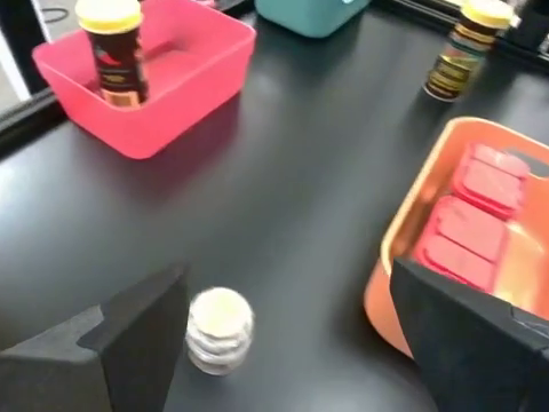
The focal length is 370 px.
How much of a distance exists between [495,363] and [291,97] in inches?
15.84

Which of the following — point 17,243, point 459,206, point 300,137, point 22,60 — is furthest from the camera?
point 22,60

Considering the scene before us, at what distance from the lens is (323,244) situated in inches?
12.54

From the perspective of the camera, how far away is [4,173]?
0.32 metres

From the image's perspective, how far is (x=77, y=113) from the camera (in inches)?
13.45

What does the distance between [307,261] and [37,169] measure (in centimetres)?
25.4

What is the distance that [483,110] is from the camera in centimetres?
47.2

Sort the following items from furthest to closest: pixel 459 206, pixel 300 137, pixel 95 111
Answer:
pixel 300 137, pixel 95 111, pixel 459 206

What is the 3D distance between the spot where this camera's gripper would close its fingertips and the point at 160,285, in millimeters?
41

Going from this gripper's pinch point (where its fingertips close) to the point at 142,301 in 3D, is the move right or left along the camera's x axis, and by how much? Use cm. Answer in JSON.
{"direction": "left", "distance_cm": 3.3}

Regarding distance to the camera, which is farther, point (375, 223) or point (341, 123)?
point (341, 123)

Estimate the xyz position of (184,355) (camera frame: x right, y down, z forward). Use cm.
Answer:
(-6.2, 10.2, 25.0)

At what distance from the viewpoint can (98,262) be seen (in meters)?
0.28

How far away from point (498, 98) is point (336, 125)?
9.37 inches

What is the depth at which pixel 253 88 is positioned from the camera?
1.436 feet

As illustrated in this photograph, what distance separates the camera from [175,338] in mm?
89

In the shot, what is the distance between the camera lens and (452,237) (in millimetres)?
234

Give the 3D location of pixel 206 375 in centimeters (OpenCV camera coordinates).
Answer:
(-4.6, 11.3, 24.3)

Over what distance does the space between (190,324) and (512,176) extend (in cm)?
24.9

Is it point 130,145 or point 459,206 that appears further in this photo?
point 130,145

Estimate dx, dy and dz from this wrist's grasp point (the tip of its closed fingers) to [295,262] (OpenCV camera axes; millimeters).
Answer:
(11, 26, 195)

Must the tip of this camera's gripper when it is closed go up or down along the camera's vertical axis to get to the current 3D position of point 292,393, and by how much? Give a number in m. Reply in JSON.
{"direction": "down", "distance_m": 0.104}

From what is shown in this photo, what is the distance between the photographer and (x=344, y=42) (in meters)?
0.53

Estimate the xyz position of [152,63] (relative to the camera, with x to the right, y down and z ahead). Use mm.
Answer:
(-145, -169, 433)

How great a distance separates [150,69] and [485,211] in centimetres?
37.2

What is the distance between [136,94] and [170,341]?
315 millimetres

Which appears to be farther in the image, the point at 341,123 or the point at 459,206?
the point at 341,123
